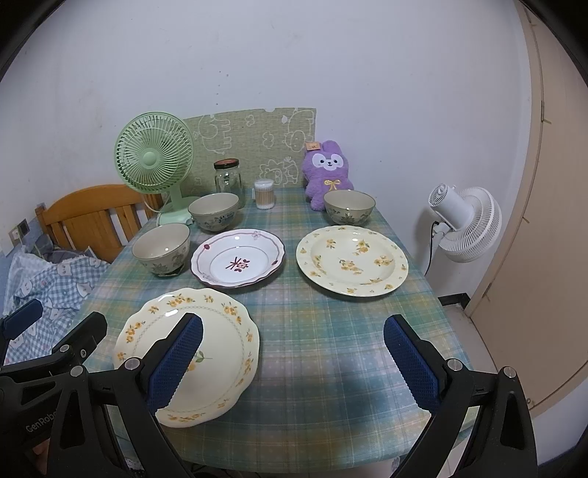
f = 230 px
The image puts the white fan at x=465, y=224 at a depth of 58.6 cm.
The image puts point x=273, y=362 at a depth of 26.8 cm.
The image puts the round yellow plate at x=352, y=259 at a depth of 43.1 cm.
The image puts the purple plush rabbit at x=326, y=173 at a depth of 59.1 cm.
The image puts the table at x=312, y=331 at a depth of 30.8 cm.
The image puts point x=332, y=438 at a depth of 18.3 cm.
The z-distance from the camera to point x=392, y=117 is 59.4 cm.
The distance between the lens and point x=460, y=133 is 59.7 cm.
